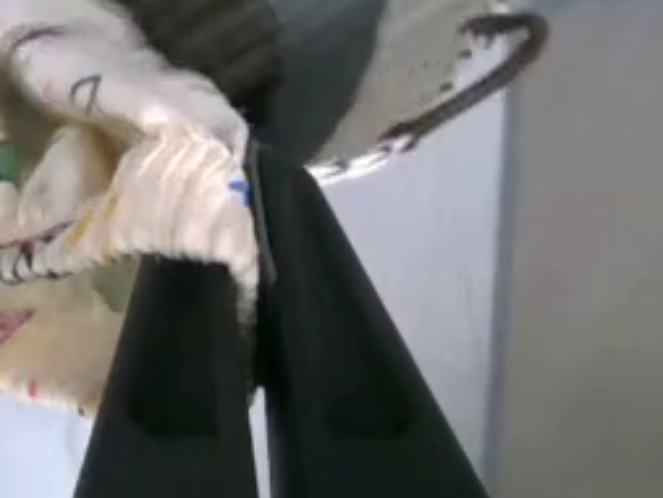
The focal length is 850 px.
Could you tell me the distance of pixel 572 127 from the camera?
131.4cm

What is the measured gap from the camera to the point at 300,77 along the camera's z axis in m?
0.851

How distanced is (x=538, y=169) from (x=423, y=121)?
79.9cm

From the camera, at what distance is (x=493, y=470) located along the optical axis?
1.257 m

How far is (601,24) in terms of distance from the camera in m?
1.331

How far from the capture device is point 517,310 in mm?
1290

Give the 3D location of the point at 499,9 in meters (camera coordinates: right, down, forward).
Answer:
(0.120, -0.179, 0.659)

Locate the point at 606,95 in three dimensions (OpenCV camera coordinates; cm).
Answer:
(38.0, -22.0, 129.4)

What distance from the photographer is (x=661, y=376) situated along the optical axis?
1152 millimetres

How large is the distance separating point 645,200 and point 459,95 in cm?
74.1

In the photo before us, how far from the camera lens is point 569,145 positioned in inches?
51.41

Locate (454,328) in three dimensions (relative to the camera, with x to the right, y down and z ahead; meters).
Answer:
(0.161, 0.109, 1.243)

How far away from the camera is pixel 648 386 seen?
115.8 cm

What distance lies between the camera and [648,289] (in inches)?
46.77

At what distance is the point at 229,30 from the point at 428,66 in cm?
34.7

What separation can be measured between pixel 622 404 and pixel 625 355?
6.3cm
